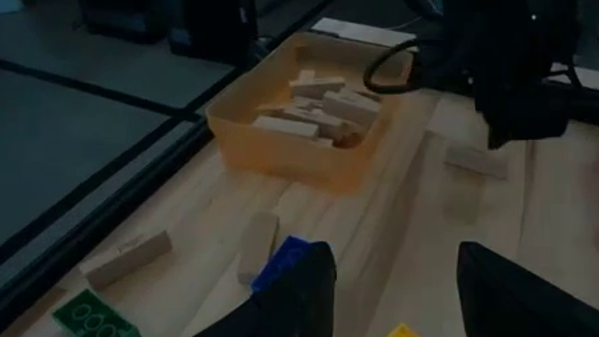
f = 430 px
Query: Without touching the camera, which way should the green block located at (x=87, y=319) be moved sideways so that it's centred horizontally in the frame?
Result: Right
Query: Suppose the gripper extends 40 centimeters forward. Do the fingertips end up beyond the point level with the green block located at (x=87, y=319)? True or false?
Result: True
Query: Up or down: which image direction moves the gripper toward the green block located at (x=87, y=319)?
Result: Down
